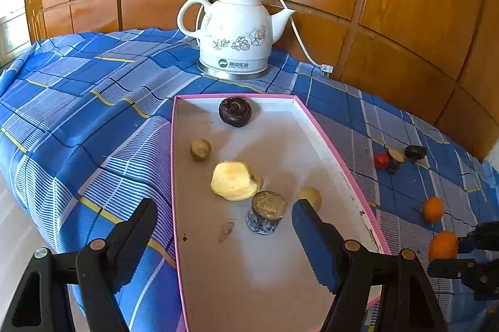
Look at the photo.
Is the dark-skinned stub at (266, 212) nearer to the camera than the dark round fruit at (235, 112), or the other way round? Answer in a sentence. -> The dark-skinned stub is nearer.
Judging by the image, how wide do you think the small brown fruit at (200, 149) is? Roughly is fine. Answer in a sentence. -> I'd estimate 2 centimeters.
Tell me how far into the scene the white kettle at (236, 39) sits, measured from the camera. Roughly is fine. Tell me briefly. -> Roughly 35 centimeters.
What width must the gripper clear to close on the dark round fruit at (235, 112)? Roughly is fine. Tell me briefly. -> About 5 centimeters across.
